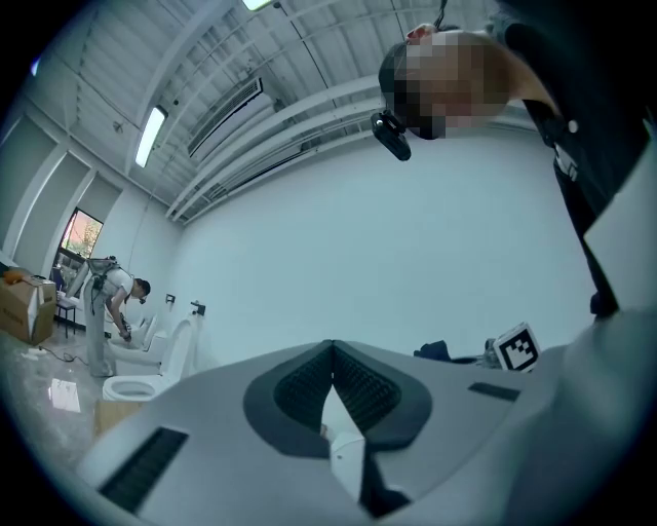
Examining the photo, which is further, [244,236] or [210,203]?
[210,203]

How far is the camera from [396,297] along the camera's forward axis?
63.1 cm

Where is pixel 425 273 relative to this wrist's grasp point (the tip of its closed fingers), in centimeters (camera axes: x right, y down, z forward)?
(42.1, -0.7, 50.3)

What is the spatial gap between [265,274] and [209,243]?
1.231 meters

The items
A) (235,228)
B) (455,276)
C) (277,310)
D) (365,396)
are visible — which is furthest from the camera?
(235,228)

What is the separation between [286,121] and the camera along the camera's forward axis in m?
1.056

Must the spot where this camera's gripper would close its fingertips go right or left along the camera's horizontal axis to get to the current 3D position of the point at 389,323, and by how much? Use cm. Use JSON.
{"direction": "right", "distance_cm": 25.2}

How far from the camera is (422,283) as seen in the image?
606 millimetres

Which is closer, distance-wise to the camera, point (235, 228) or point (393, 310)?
point (393, 310)

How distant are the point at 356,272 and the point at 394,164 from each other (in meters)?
0.805

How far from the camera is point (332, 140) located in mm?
1235

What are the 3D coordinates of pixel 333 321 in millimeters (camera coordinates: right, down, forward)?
(24, 277, 710)

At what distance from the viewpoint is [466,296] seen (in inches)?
19.87

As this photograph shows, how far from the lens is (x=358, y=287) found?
0.721m

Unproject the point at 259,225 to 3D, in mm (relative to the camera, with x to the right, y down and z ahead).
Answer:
(-604, -332, 1265)

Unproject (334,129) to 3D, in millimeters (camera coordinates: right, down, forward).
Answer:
(52, -1156, 1089)

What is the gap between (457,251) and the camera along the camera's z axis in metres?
0.581

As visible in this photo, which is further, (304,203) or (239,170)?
(239,170)

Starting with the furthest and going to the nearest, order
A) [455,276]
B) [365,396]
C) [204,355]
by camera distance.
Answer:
[204,355], [455,276], [365,396]

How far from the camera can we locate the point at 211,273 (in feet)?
4.452

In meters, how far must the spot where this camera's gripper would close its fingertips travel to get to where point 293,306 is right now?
0.773

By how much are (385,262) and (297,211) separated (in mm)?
759

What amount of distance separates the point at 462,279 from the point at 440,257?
0.451 feet

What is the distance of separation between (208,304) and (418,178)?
194.0 cm

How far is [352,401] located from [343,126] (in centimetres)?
159.2

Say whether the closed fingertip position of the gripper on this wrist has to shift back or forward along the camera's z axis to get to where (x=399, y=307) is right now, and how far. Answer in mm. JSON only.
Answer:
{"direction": "forward", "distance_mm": 499}

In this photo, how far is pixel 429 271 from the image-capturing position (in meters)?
0.609
